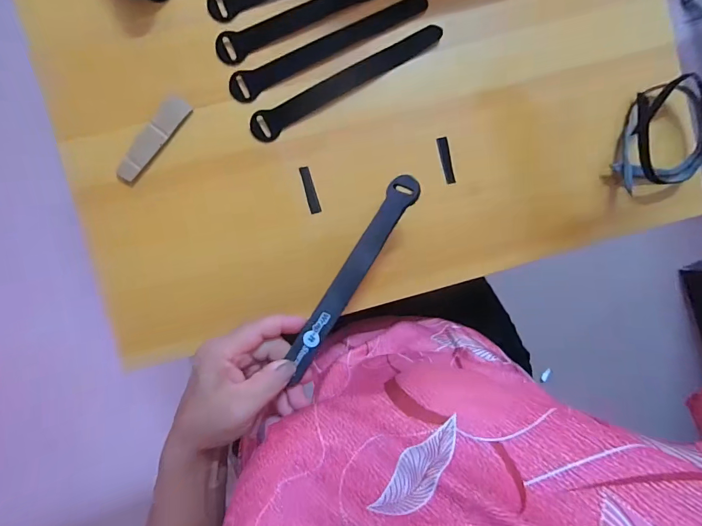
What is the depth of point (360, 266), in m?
0.318
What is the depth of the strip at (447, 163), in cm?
37.3
